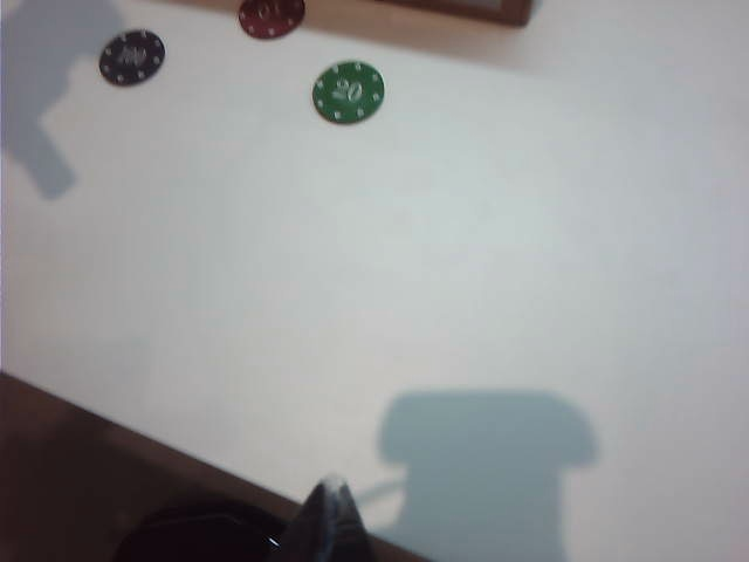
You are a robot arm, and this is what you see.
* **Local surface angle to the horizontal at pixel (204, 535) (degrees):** 1 degree
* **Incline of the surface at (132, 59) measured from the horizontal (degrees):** 0 degrees
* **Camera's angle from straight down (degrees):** 20 degrees
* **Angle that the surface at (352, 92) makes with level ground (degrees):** 1 degree
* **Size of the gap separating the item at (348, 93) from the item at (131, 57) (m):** 0.091 m
